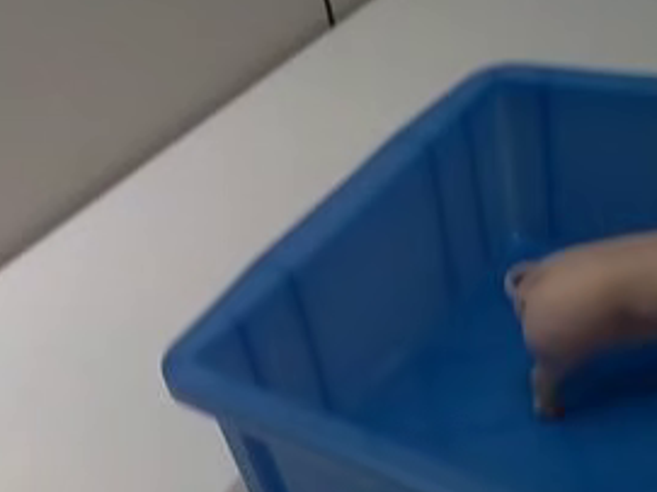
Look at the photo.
[INFO] deeper of the point at (197, 119) and the point at (493, 262): the point at (197, 119)
[INFO] deeper of the point at (258, 442) and the point at (459, 37): the point at (459, 37)
[INFO] deeper of the point at (134, 328) and the point at (209, 88): the point at (209, 88)
[INFO] the point at (195, 289) depth: 40.6cm
[INFO] measured distance the point at (258, 442) to the point at (209, 88): 33.0cm
[INFO] distance from the point at (197, 119) to the point at (195, 289): 16.6cm
[INFO] 3D dist the point at (134, 328) to the point at (459, 37): 26.0cm
